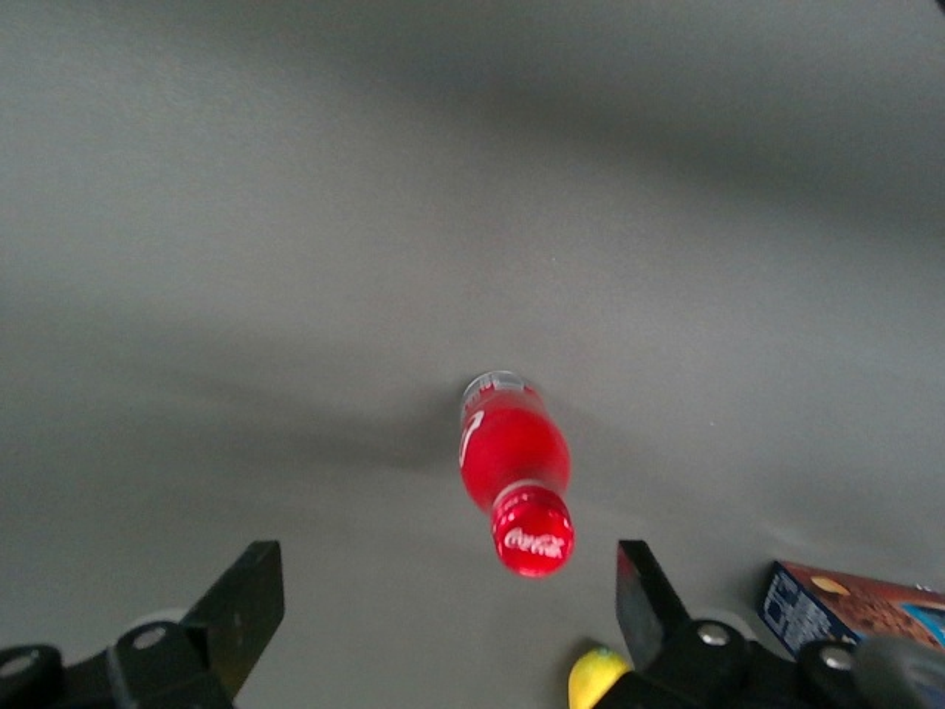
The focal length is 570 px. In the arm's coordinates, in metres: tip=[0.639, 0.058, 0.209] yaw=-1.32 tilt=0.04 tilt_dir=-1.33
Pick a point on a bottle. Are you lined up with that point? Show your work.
Bottle: pixel (519, 470)
Where the gripper would land: (451, 400)
Offset right in the image: about 0.028 m
Offset up in the image: about 0.000 m
Image right, in the arm's axes = (cos(yaw), sin(yaw)) = (cos(-1.32), sin(-1.32)) = (0.248, -0.969)
Image up, in the arm's axes = (-sin(yaw), cos(yaw)) = (0.969, 0.248)
Move = offset right * image right + offset up * image up = 0.028 * (0.248, -0.969) + 0.000 * (0.969, 0.248) = (0.007, -0.027) m
Target = tip + move = (0.639, 0.058) + (0.007, -0.027) = (0.646, 0.031) m
Length of the move = sqrt(0.007^2 + (-0.027)^2) = 0.028 m
Lined up (within 0.02 m)? 0.028 >= 0.02, so no
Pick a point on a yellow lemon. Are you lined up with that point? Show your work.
Yellow lemon: pixel (597, 675)
Where the gripper would land: (451, 400)
Offset right in the image: about 0.089 m
Offset up in the image: about -0.182 m
Image right, in the arm's axes = (cos(yaw), sin(yaw)) = (cos(-1.32), sin(-1.32)) = (0.248, -0.969)
Image up, in the arm's axes = (-sin(yaw), cos(yaw)) = (0.969, 0.248)
Move = offset right * image right + offset up * image up = 0.089 * (0.248, -0.969) + (-0.182) * (0.969, 0.248) = (-0.154, -0.131) m
Target = tip + move = (0.639, 0.058) + (-0.154, -0.131) = (0.485, -0.073) m
Length of the move = sqrt((-0.154)^2 + (-0.131)^2) = 0.202 m
Lined up (within 0.02 m)? 0.202 >= 0.02, so no
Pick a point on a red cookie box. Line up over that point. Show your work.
Red cookie box: pixel (851, 609)
Where the gripper would land: (451, 400)
Offset right in the image: about 0.239 m
Offset up in the image: about -0.130 m
Image right, in the arm's axes = (cos(yaw), sin(yaw)) = (cos(-1.32), sin(-1.32)) = (0.248, -0.969)
Image up, in the arm's axes = (-sin(yaw), cos(yaw)) = (0.969, 0.248)
Move = offset right * image right + offset up * image up = 0.239 * (0.248, -0.969) + (-0.130) * (0.969, 0.248) = (-0.067, -0.264) m
Target = tip + move = (0.639, 0.058) + (-0.067, -0.264) = (0.572, -0.206) m
Length of the move = sqrt((-0.067)^2 + (-0.264)^2) = 0.272 m
Already lined up (within 0.02 m)? 0.272 >= 0.02, so no
